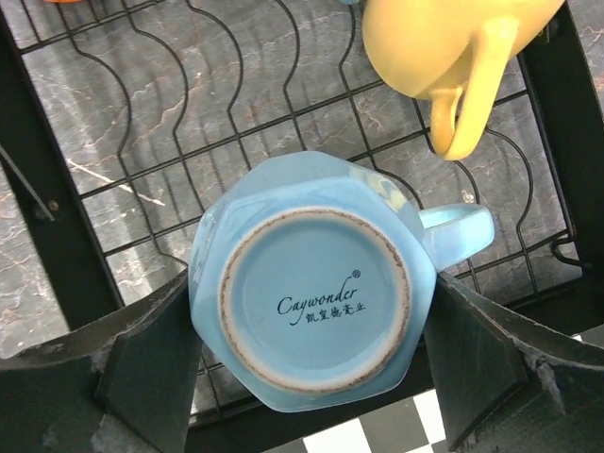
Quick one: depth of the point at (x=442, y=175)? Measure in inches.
~10.2 in.

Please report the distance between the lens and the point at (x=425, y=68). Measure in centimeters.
~18.7 cm.

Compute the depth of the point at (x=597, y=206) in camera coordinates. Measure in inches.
~8.4 in.

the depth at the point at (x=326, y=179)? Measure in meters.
~0.102 m.

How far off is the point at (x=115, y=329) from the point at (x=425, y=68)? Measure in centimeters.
~16.8 cm.

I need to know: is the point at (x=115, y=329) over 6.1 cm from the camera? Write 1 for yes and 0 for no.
1

